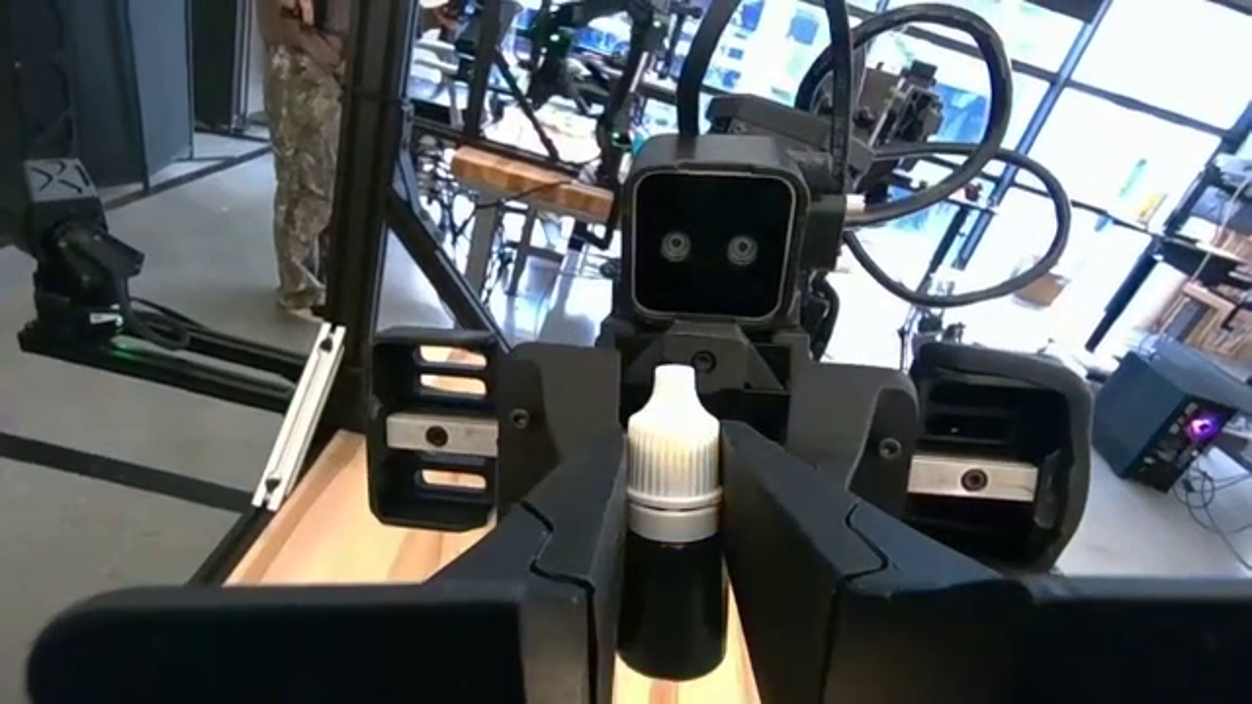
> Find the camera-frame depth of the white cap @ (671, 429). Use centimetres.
9.5 centimetres
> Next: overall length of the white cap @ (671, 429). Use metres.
0.028 metres
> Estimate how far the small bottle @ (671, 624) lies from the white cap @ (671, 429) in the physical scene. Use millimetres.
29 millimetres
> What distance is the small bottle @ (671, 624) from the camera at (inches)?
3.7 inches
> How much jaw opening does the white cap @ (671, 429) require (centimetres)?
1.3 centimetres
